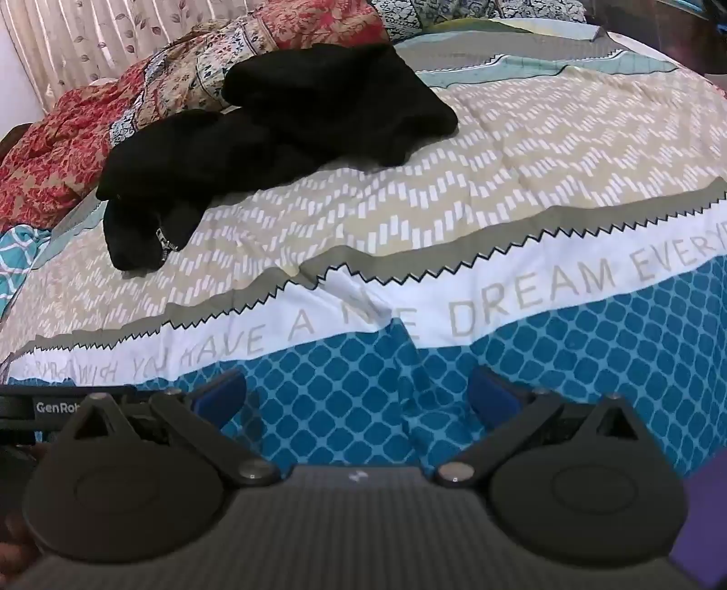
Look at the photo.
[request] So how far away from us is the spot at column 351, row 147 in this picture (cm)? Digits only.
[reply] 27.8
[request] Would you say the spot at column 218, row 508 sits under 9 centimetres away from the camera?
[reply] yes
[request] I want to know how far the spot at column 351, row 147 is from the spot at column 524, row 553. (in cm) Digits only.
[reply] 29.6
